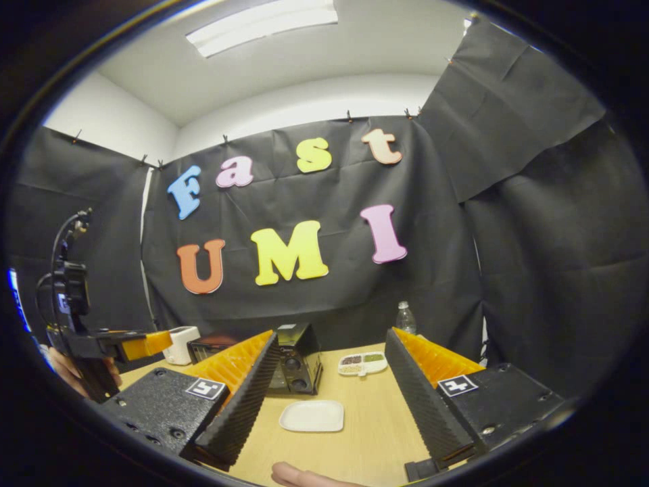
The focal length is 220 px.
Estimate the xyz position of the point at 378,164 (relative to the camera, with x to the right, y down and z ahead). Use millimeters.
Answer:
(284, -478, 1059)

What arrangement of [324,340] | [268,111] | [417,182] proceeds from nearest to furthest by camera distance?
[324,340], [417,182], [268,111]

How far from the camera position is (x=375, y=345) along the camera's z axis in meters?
0.720

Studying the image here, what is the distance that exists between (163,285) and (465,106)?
6.177ft

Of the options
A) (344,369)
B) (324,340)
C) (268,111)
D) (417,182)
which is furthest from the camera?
(268,111)

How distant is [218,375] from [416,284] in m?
0.962

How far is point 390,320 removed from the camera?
2.891ft

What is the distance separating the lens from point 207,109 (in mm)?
1650

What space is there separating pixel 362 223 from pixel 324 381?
0.764 meters

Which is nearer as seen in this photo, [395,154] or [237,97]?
[395,154]

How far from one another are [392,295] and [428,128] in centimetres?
112.2

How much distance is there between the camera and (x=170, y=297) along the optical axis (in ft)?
3.112

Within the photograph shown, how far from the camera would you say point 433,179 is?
994 millimetres

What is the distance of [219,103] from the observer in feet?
5.347

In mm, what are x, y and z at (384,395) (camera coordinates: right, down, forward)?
(142, 413, 379)

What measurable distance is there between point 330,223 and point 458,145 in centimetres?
79.8

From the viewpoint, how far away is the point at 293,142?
1.127 m

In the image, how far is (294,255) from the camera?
1.003 metres

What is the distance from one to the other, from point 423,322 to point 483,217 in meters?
0.604

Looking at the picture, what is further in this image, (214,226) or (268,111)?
(268,111)

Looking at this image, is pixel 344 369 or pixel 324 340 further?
pixel 324 340

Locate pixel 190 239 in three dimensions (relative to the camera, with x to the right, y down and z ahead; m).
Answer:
(-0.740, -0.031, 1.032)

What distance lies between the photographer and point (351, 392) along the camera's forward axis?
1.391 feet
